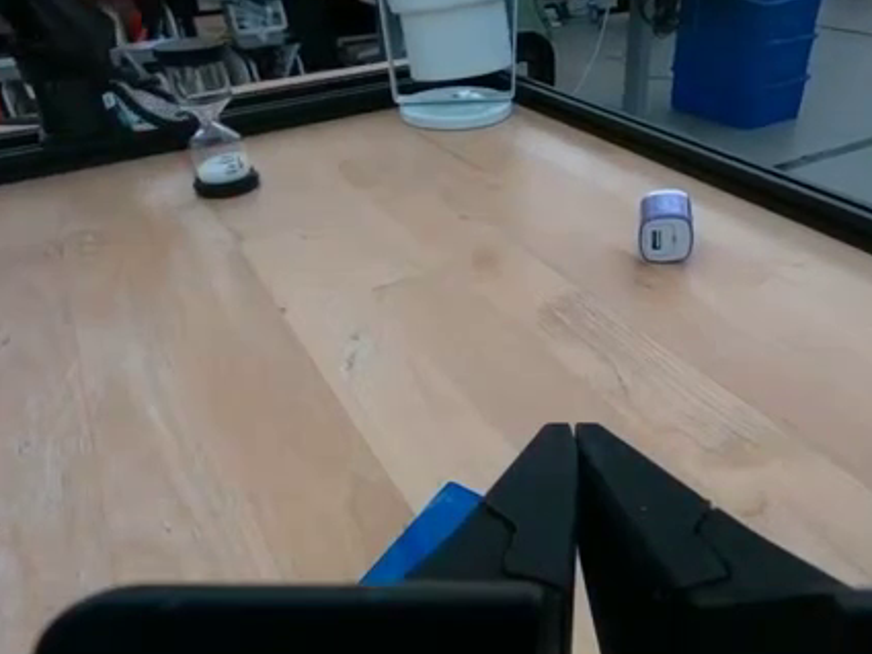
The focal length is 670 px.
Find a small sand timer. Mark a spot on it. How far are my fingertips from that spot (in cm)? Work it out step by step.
Where the fingertips would meet: pixel (570, 449), depth ≈ 10.9 cm
Small sand timer: pixel (189, 58), depth ≈ 43.3 cm
Forward = object depth - fingertip depth = 43.3 - 10.9 = 32.4 cm
Right of the fingertips ≈ -21.8 cm
Down from the fingertips ≈ -20.0 cm
Straight-line distance = sqrt(forward^2 + right^2 + down^2) = sqrt(32.4^2 + (-21.8)^2 + (-20.0)^2) = 43.9 cm
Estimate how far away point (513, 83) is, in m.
0.608
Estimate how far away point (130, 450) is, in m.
0.265
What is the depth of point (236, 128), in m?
0.578
